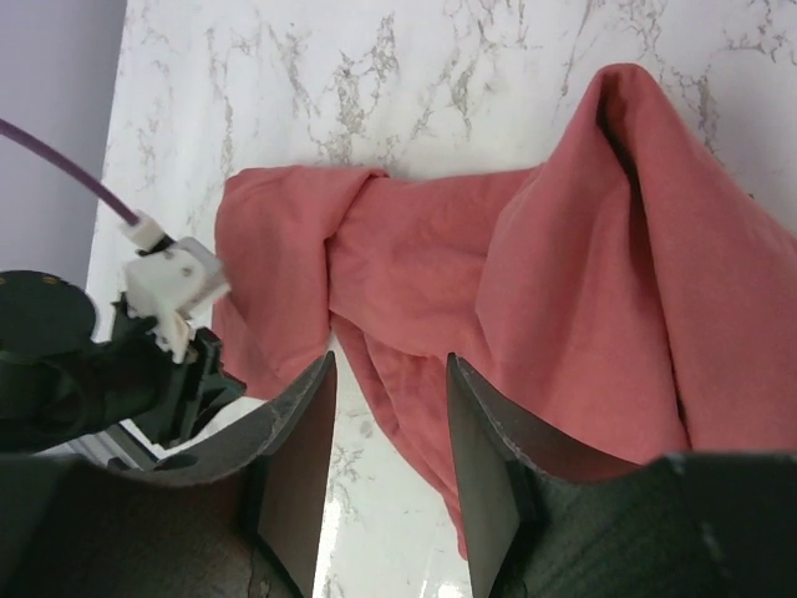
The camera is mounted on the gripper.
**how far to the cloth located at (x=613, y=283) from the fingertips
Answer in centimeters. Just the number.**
13.4

